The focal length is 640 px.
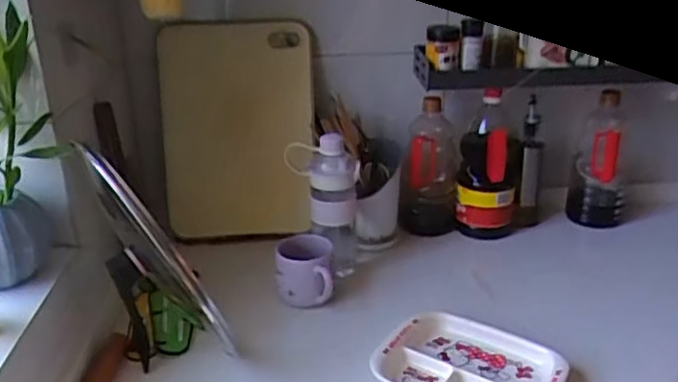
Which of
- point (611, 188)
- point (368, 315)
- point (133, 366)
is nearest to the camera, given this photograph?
point (133, 366)

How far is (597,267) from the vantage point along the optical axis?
112.8 centimetres

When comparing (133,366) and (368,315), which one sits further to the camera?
(368,315)

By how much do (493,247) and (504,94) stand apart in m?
0.274

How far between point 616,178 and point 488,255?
270 mm

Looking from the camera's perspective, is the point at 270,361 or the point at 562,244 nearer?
the point at 270,361

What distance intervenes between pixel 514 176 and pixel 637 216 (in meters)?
0.268

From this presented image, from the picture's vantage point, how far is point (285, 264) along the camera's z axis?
0.949m

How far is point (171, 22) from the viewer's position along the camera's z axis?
93.3cm

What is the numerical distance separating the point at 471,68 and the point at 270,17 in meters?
0.338

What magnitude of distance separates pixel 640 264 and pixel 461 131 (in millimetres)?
396

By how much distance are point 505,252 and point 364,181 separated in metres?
0.304

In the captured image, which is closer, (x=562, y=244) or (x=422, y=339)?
(x=422, y=339)

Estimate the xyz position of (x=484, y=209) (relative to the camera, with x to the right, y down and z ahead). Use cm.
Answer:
(25.5, 3.3, 112.0)

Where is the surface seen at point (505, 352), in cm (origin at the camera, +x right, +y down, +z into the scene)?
(22.2, 21.5, 85.3)

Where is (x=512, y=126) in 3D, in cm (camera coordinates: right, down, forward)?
(29.4, -11.0, 108.6)

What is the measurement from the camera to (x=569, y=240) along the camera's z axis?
3.870ft

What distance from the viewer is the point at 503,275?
1096 millimetres

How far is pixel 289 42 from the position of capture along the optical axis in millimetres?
1068

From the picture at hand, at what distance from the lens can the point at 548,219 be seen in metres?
1.213

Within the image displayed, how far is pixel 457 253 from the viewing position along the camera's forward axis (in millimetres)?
1127

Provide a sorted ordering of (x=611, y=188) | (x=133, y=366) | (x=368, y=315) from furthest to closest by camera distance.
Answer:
(x=611, y=188), (x=368, y=315), (x=133, y=366)

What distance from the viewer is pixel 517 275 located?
1100 mm
